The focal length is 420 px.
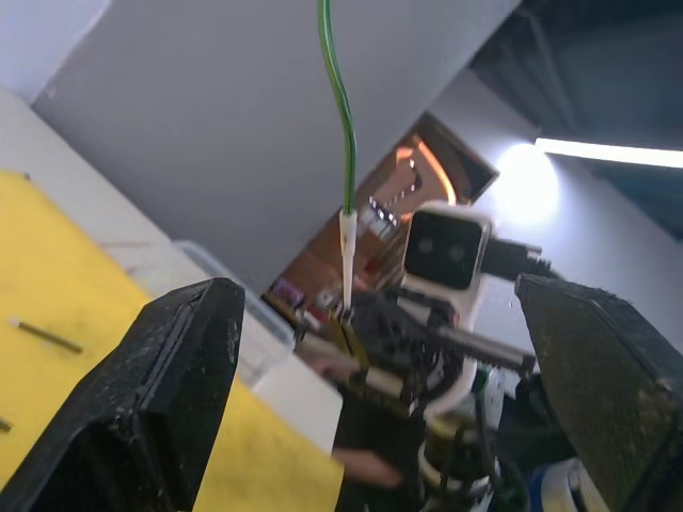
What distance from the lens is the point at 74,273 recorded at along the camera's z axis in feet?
1.288

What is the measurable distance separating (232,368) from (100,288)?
1.245 feet

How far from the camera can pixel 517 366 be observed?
0.190 meters

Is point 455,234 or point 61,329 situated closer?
point 455,234

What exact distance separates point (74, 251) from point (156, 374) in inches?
17.24

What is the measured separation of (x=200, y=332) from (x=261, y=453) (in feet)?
1.182

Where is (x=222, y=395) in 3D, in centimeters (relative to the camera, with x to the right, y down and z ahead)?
(-2.4, 2.7, 8.2)

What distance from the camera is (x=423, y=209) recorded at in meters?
0.209

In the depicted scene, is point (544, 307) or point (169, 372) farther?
point (544, 307)

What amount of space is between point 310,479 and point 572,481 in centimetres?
23.3

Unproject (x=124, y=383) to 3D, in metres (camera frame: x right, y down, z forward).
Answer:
(-0.032, 0.019, 0.061)

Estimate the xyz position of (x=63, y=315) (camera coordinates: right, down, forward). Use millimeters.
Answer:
(-224, 47, 333)

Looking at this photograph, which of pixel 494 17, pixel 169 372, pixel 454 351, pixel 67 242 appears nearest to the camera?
pixel 169 372

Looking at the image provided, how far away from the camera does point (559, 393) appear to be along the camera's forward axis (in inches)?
3.40

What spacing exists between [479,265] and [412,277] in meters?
0.034

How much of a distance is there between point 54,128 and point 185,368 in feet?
3.051

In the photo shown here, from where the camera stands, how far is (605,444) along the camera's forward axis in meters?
0.071

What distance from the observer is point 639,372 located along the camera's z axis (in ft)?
0.207

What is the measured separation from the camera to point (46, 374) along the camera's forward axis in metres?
0.274

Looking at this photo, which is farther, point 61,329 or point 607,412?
point 61,329

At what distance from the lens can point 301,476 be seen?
0.403m

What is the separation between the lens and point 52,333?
1.009ft

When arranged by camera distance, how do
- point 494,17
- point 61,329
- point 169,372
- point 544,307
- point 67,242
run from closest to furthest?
point 169,372, point 544,307, point 61,329, point 67,242, point 494,17
